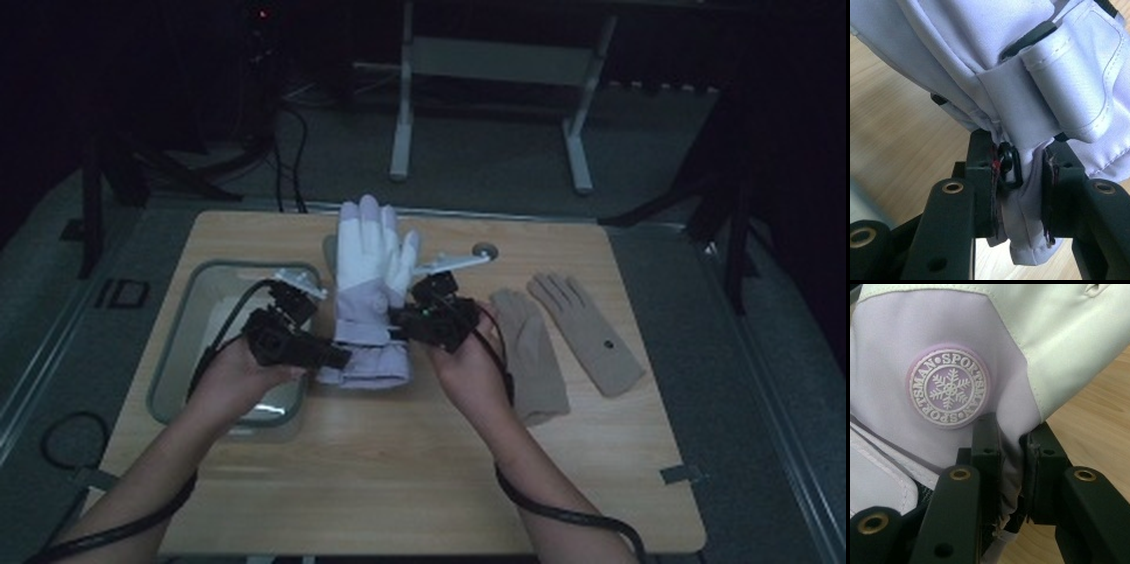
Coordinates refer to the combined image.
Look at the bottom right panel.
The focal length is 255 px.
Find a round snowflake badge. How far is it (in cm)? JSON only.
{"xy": [948, 388], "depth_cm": 8.8}
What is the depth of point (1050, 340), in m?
0.085
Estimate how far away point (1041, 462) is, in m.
0.076
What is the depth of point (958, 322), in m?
0.084
